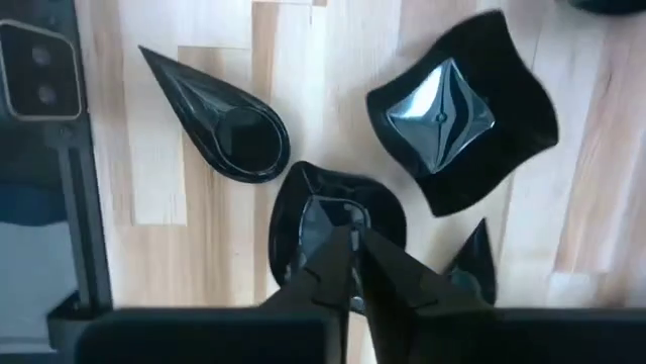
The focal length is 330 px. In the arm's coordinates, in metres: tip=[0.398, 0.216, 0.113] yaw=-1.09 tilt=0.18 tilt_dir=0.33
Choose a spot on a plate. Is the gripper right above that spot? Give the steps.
Plate: at (338, 216)
Spot straight below the gripper: (339, 191)
Gap right in the image ~ 0.000 m
Gap up in the image ~ -0.015 m
Image right, in the arm's axes = (cos(yaw), sin(yaw)) = (cos(-1.09), sin(-1.09)) = (0.462, -0.887)
Image up, in the arm's axes = (-sin(yaw), cos(yaw)) = (0.887, 0.462)
Move = gap right * image right + gap up * image up = 0.000 * (0.462, -0.887) + (-0.015) * (0.887, 0.462) = (-0.013, -0.007) m
Target = tip + move = (0.398, 0.216) + (-0.013, -0.007) = (0.385, 0.209) m
Distance to move = sqrt((-0.013)**2 + (-0.007)**2) = 0.015 m
Lined up (within 0.02 m)? 0.015 < 0.02, so yes
